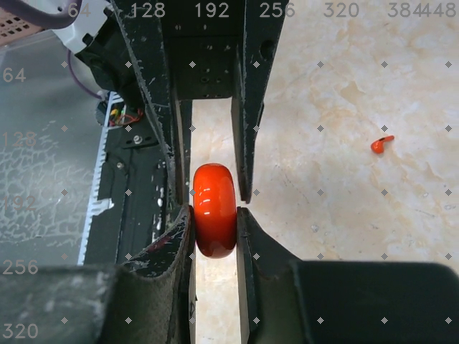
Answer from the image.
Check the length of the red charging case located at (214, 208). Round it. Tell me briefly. That's around 2 inches.
